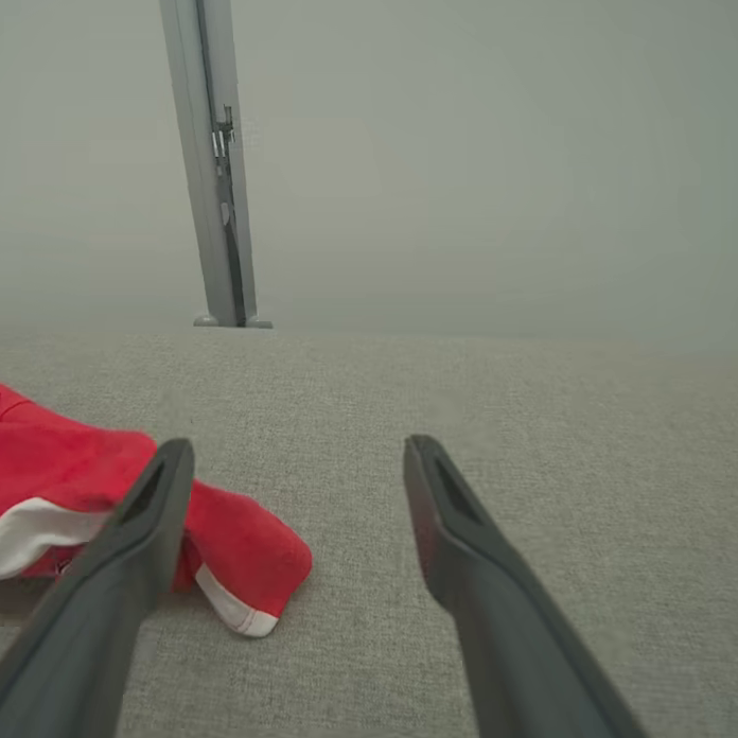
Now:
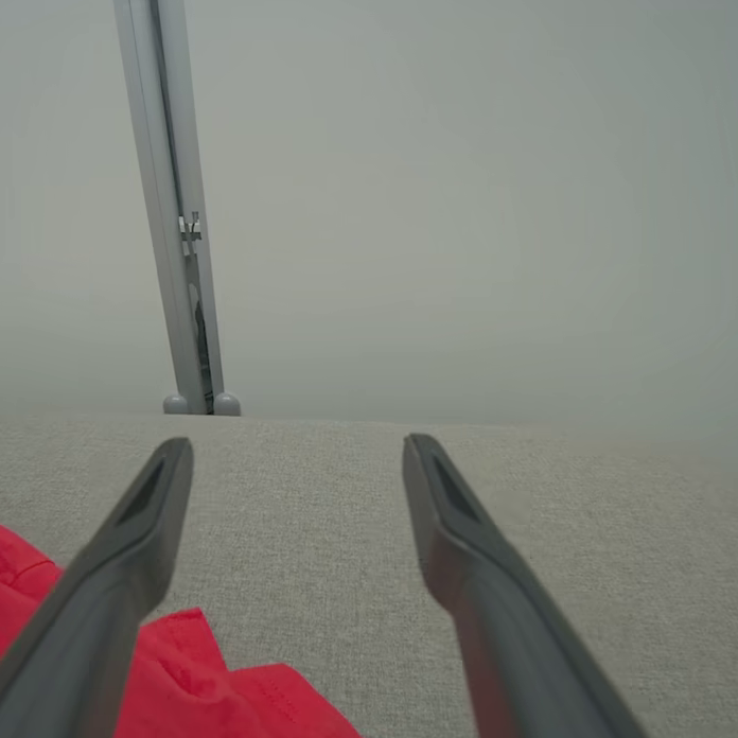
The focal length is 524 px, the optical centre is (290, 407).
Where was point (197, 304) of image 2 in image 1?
[230, 224]
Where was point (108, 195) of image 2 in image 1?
[135, 92]
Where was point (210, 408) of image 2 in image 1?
[243, 326]
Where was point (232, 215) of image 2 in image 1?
[269, 114]
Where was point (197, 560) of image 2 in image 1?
[248, 463]
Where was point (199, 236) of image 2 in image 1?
[233, 139]
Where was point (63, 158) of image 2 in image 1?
[85, 50]
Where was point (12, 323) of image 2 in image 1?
[36, 238]
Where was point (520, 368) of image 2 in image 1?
[575, 288]
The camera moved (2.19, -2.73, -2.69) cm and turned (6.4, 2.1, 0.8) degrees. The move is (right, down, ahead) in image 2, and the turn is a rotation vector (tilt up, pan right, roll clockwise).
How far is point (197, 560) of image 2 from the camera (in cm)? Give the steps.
In image 1: (248, 463)
Lens distortion: small
Corrected for the turn = (248, 463) rotated by (-6.4, -2.1, -0.8) degrees = (229, 524)
Disparity in y = 524 - 560 = -36 px
Pixels from centre = 524 - 407 = 117 px
Depth = (focal length * move down - pixels from centre * move ahead) / disparity = (524 * (-2.73) - 117 * (-2.69)) / (-36) = (-1430.52 - (-314.73)) / (-36) = -1115.79 / (-36) = 31.0 cm
